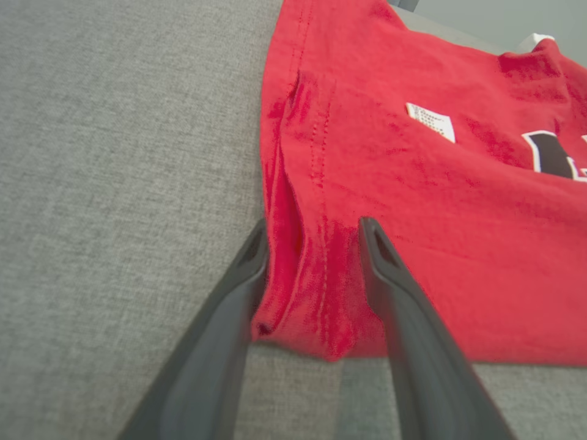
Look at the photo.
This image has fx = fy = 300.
Prompt: Along the viewing direction, how far away is point x=176, y=189, in centimeters? Format: JSON
Response: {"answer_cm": 10.4}

Prompt: Work out how far the cloth at x=467, y=244 is from the camera's viewpoint. Give it in centimeters. Format: JSON
Response: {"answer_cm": 11.6}

Prompt: Range to point x=29, y=226, in centimeters? Format: JSON
Response: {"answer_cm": 8.9}

Prompt: Which of the two, point x=572, y=176 or point x=227, y=166, is further from the camera? Format: JSON
Response: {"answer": "point x=572, y=176"}

